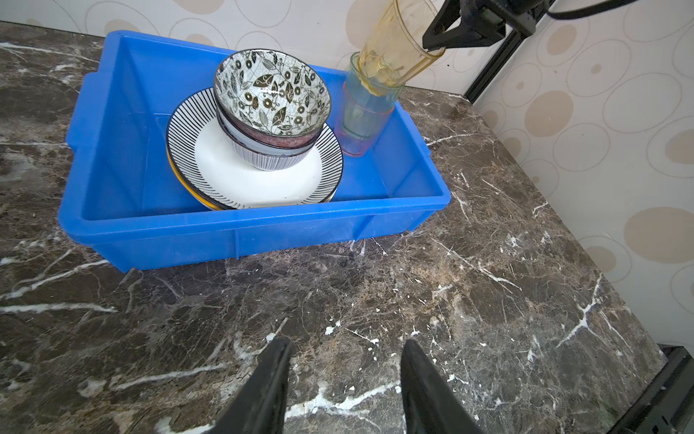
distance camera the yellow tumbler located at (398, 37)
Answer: The camera sees the yellow tumbler located at (398, 37) at a depth of 27.8 cm.
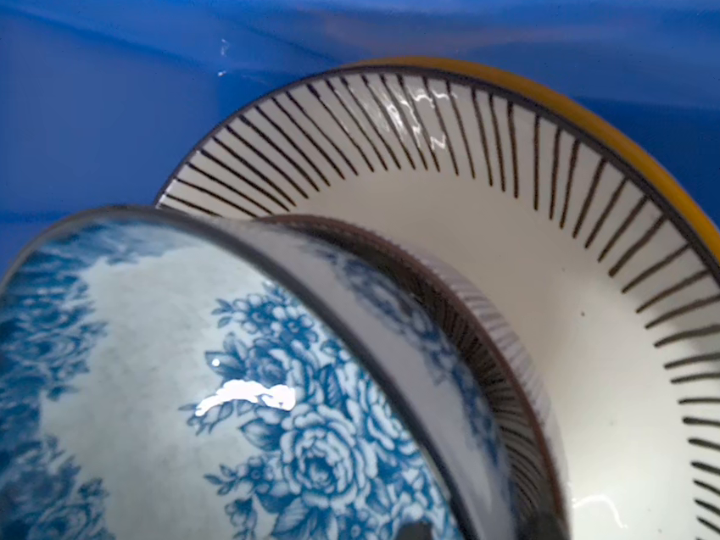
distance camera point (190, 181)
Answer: The camera sees point (190, 181) at a depth of 17.7 cm.
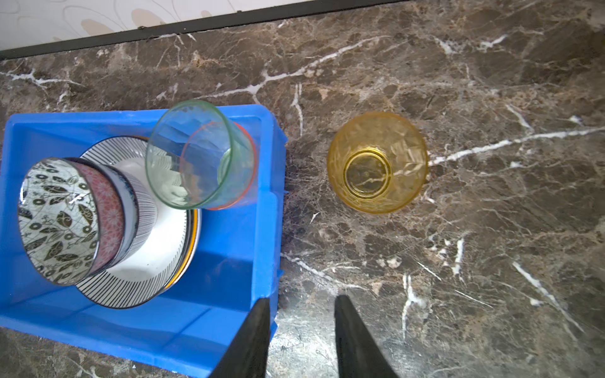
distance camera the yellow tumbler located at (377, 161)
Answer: The camera sees the yellow tumbler located at (377, 161) at a depth of 26.8 cm.
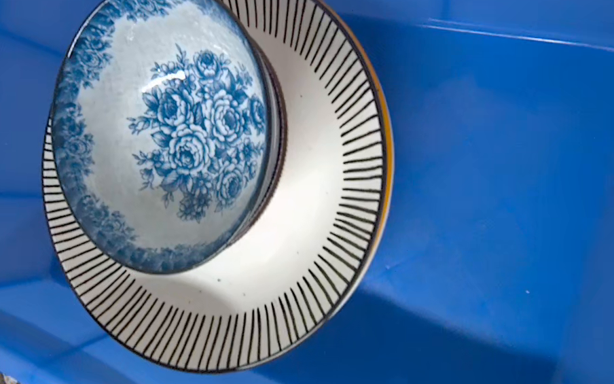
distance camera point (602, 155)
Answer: The camera sees point (602, 155) at a depth of 24.5 cm.
